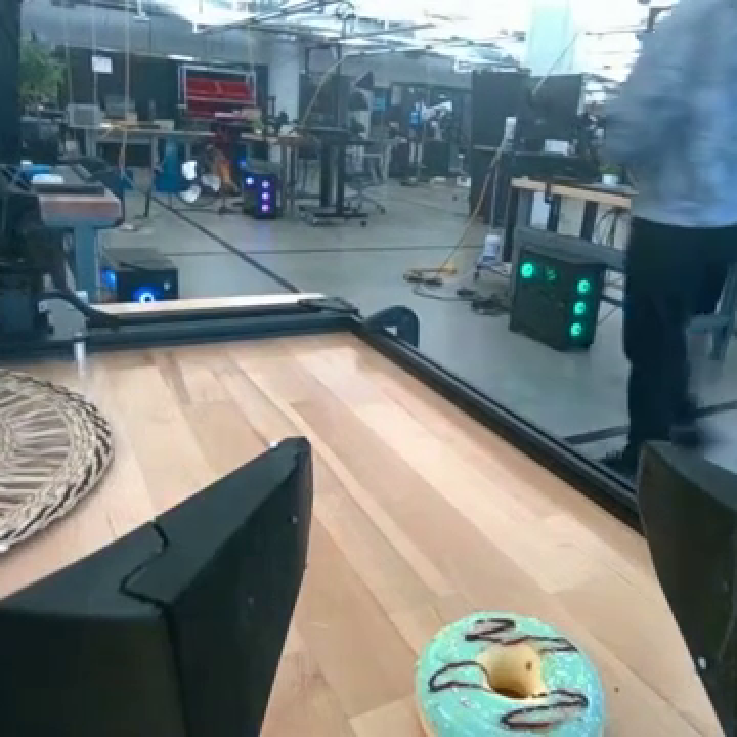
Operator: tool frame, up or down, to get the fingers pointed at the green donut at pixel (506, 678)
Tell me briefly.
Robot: The gripper should go down.
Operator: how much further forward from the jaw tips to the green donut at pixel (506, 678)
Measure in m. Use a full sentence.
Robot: The forward distance from the fingertips along the gripper's pointing direction to the green donut at pixel (506, 678) is 0.130 m.
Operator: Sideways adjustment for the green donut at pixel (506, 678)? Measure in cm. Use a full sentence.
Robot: The left-right offset of the green donut at pixel (506, 678) with respect to the end effector is 3.3 cm right.
